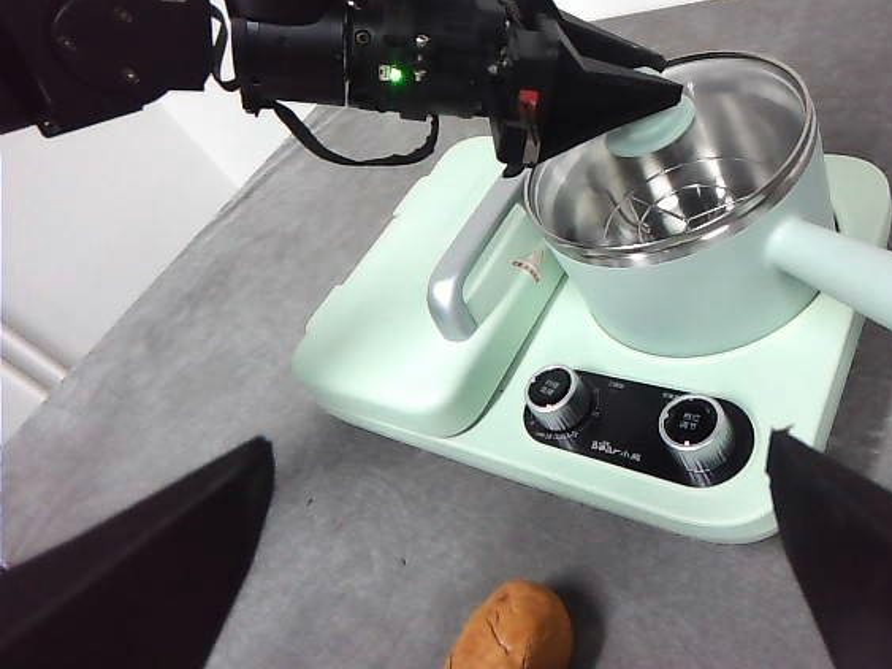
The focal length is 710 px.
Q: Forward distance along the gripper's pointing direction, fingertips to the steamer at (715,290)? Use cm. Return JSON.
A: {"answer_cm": 22.7}
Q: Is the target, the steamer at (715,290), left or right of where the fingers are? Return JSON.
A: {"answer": "right"}
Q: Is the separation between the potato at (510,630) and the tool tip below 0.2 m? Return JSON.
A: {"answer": false}
